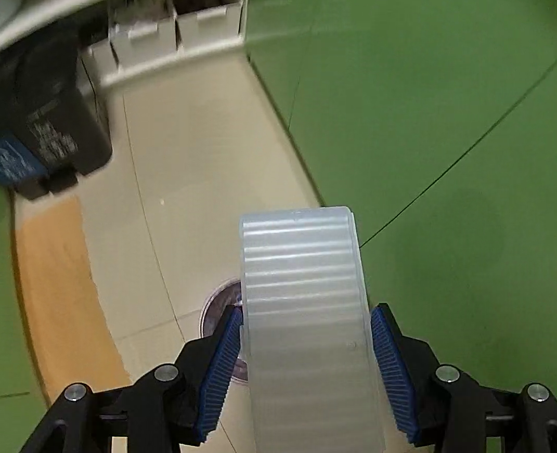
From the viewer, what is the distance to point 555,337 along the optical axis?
238 millimetres

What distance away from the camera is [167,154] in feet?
2.939

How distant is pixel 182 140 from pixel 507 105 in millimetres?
862

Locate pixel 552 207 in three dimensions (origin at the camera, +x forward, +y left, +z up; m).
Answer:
(0.217, -0.254, 0.020)

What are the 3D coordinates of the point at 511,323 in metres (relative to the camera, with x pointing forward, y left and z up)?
(0.309, -0.289, -0.121)

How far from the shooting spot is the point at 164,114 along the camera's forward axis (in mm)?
944

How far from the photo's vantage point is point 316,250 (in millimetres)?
128

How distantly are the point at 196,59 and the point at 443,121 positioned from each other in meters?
0.918

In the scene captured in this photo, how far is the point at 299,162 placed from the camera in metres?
0.915

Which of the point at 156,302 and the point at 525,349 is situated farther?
the point at 156,302

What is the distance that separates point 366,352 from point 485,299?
13.55 inches

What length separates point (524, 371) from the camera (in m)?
0.294

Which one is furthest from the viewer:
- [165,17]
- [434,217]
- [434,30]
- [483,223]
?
[165,17]

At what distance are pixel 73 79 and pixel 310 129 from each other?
0.579 meters

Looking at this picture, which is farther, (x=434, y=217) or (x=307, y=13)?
(x=307, y=13)

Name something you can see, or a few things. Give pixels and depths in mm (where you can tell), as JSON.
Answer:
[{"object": "small round purple bin", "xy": [221, 308]}, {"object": "brown mat", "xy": [60, 293], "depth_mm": 732}, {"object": "ribbed translucent plastic box", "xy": [307, 329], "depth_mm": 112}]

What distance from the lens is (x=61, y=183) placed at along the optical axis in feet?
2.682

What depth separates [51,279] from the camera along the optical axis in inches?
29.17
